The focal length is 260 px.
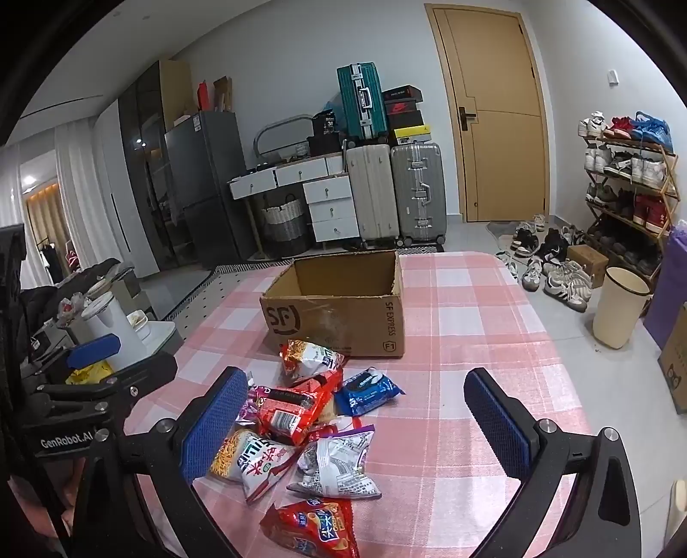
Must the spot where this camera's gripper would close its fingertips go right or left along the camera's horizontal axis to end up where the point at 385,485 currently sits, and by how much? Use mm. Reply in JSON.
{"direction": "right", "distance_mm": 32}

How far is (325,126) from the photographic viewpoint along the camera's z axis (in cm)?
201.1

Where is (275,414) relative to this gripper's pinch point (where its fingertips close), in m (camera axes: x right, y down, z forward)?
(-0.086, 0.090, 0.126)

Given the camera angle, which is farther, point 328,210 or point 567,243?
point 328,210

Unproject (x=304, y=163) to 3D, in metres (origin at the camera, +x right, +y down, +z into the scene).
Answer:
(-0.452, -1.187, 2.100)

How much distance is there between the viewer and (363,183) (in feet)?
7.073

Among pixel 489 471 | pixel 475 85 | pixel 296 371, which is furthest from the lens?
pixel 475 85

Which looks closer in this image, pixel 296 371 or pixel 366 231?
pixel 296 371

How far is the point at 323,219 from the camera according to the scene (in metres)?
2.392

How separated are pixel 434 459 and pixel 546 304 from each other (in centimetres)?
136.8

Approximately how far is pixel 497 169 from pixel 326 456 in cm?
316.5

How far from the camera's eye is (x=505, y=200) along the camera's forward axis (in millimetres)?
2578

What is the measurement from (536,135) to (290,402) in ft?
11.318

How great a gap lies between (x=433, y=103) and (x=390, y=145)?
88.5cm

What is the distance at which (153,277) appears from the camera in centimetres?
306.6

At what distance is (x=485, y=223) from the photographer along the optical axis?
8.751 ft

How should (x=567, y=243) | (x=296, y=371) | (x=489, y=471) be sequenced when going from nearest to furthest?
(x=489, y=471), (x=296, y=371), (x=567, y=243)

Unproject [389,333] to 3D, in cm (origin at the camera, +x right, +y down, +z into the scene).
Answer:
(5.1, 5.4, 38.9)

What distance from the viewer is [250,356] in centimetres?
46.6

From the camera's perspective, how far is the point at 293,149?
2.363 meters

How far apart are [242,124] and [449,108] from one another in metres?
2.279

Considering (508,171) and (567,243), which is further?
(508,171)

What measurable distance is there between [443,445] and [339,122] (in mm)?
2644

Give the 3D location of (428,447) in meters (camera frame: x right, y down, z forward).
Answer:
(0.086, 0.175, 0.264)

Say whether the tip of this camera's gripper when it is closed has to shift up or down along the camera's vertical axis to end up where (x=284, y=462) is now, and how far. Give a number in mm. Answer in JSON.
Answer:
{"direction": "down", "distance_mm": 143}

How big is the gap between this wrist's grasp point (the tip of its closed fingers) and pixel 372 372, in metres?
0.226

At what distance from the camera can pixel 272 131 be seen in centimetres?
232.5
